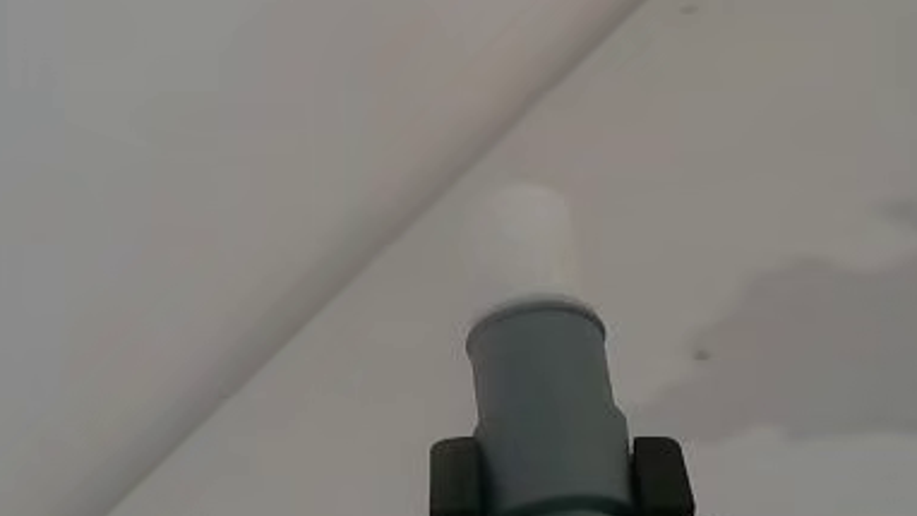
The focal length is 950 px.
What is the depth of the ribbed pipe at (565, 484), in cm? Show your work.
Physical size ~ 2.4 cm
Endpoints: (486, 494), (629, 477)
Size in the image = sqrt((629 - 486)**2 + (494 - 477)**2) = 144 px
Depth = focal length * physical size / size in the image = 950 * 2.4 / 144 = 15.8 cm
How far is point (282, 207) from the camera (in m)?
0.406
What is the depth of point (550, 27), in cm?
53.3
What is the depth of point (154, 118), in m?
0.338
